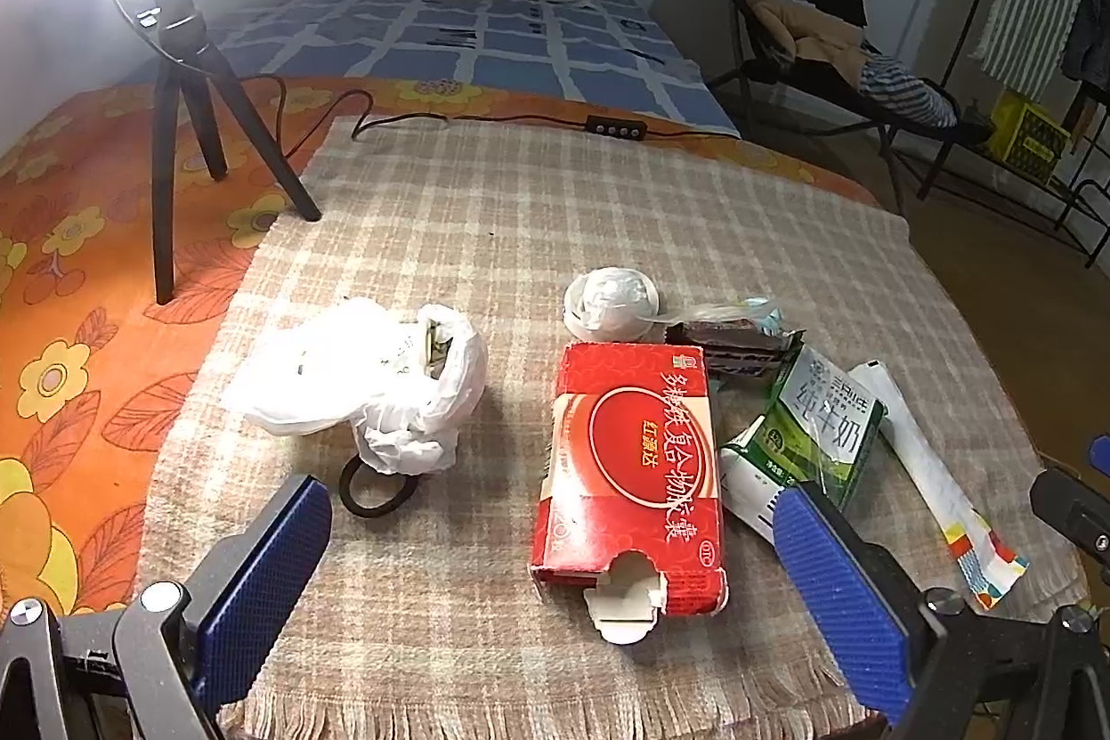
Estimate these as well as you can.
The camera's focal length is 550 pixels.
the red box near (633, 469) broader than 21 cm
no
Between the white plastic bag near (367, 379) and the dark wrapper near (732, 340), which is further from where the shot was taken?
dark wrapper
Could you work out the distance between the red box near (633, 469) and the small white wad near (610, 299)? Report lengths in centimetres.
10.8
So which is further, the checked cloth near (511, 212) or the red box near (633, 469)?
checked cloth
